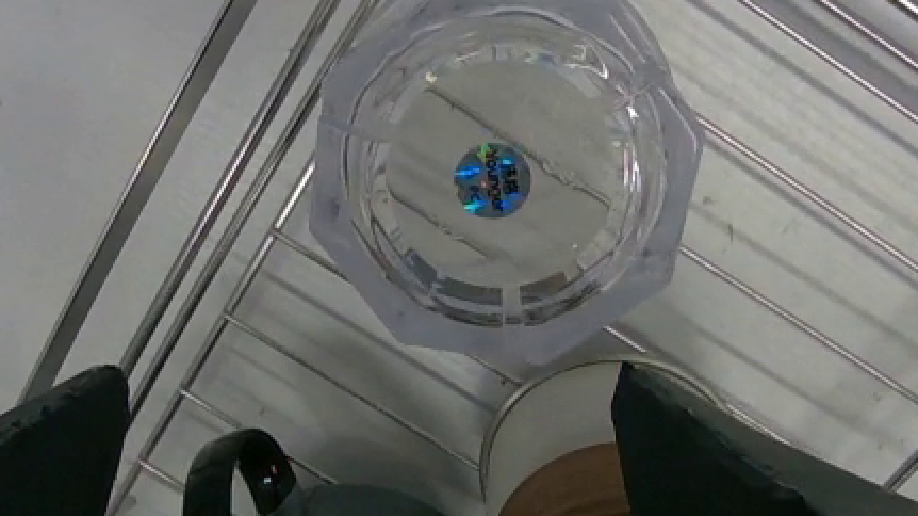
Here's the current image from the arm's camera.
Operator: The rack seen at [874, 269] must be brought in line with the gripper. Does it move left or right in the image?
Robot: left
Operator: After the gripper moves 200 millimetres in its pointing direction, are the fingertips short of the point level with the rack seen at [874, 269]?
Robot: No
